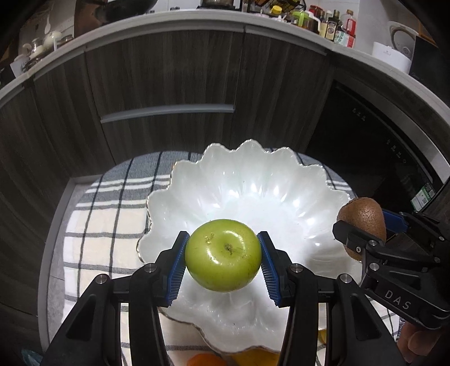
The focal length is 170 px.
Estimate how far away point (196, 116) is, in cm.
64.9
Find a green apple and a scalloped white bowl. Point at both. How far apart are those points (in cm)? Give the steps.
Green apple: pixel (222, 252), depth ≈ 8.7 cm
Scalloped white bowl: pixel (263, 189), depth ≈ 27.7 cm
Offset in the image plane ≈ 7.5 cm
Depth offset = 27.7 − 8.7 = 19.0 cm
Total distance = √(offset in the image plane² + depth offset²) = √(7.5² + 19.0²) = 20.4 cm
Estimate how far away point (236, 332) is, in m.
0.13
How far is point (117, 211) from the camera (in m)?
0.24
